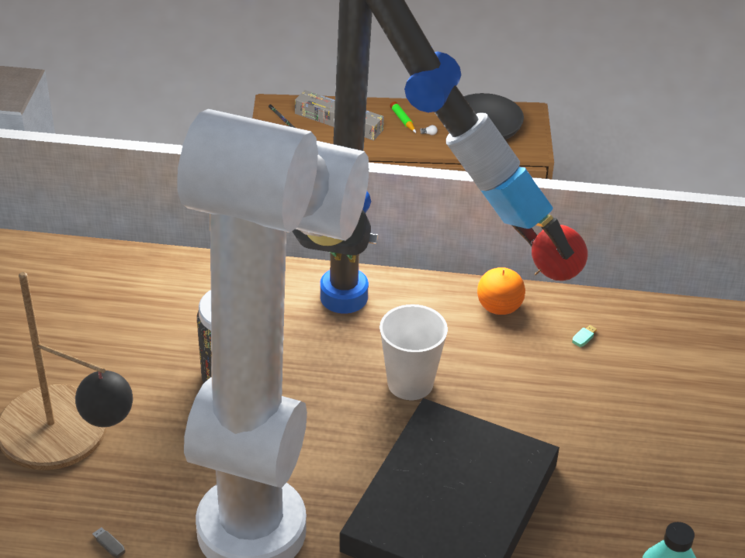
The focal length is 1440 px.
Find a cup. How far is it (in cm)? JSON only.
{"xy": [412, 334], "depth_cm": 191.8}
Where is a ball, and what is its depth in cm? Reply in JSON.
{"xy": [104, 399], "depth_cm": 165.5}
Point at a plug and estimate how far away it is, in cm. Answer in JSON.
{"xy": [583, 336], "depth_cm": 199.3}
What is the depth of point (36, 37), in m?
3.981
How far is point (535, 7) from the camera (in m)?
4.155
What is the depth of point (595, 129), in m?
3.726
